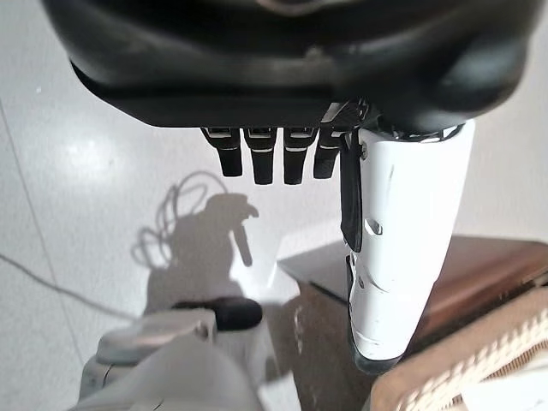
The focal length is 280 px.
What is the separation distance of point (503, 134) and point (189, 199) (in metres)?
0.862

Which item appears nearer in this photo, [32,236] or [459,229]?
[32,236]

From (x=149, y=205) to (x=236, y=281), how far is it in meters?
0.234

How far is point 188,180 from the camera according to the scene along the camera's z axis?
0.585 metres

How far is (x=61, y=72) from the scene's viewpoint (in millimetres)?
565

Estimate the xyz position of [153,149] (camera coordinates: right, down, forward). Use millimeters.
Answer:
(-266, -109, 580)

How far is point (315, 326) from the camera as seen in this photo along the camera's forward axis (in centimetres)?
59.6

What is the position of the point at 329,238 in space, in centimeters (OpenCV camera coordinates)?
(10.8, 8.4, 63.5)

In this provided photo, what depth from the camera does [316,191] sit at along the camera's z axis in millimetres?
646

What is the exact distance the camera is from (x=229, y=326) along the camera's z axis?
55.6 centimetres

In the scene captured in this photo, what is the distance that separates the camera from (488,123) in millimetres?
779

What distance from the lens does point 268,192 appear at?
61.8 centimetres

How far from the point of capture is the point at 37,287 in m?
0.495

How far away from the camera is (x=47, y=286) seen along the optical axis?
1.636ft

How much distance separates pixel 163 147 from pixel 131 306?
0.317m

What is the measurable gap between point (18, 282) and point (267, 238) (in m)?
0.453

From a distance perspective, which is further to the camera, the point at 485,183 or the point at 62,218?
the point at 485,183

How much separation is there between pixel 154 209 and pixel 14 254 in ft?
0.803

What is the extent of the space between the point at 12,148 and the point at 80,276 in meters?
0.275

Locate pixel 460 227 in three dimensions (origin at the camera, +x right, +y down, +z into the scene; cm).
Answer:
(45.1, 6.5, 70.5)
